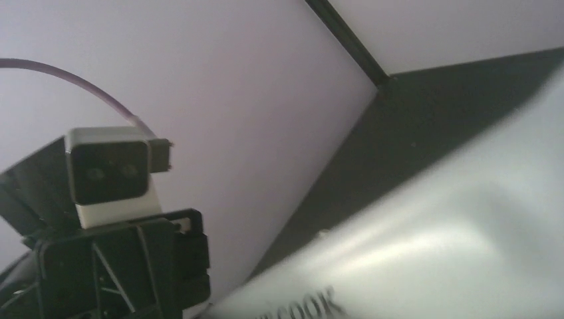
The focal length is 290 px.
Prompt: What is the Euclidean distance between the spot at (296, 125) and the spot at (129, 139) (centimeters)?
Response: Around 56.7 cm.

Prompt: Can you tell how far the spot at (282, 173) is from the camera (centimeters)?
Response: That's 71.9 cm.

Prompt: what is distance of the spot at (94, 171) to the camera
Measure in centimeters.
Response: Depth: 16.1 cm.

